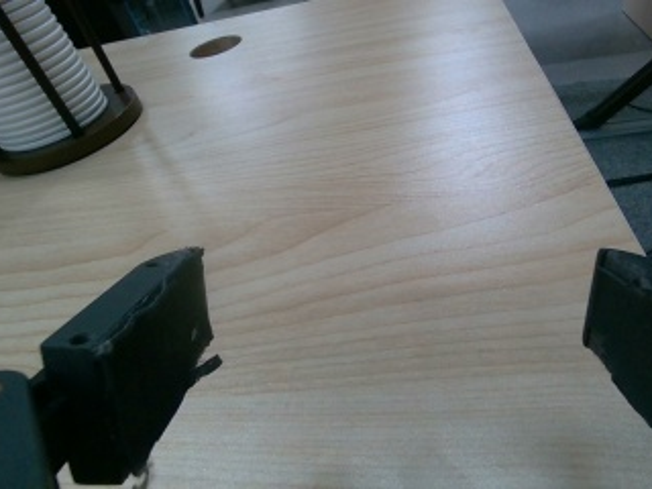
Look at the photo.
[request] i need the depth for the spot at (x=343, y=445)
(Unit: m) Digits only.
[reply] 0.124
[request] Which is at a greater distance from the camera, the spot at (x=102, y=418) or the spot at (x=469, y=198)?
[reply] spot at (x=469, y=198)
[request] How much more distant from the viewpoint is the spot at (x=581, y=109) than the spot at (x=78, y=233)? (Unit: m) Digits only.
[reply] 1.091
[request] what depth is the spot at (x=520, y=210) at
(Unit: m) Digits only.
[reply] 0.170
